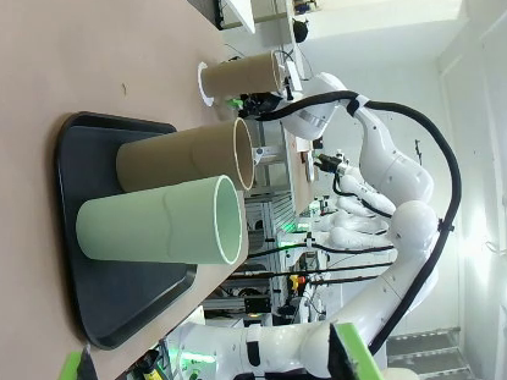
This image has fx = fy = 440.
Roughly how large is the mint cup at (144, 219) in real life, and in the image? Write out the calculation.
Physical size ~ 16.8 cm
Edges: (77, 219), (241, 219)
Size in the image = 241 - 77 = 164 px
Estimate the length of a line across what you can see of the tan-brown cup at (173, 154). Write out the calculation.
Physical size ~ 16.7 cm
Edges: (117, 155), (252, 154)
Size in the image = sqrt((252 - 117)**2 + (155 - 154)**2) = 135 px
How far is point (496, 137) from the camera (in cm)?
340.5
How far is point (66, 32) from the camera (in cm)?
46.3
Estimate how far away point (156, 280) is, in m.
0.638
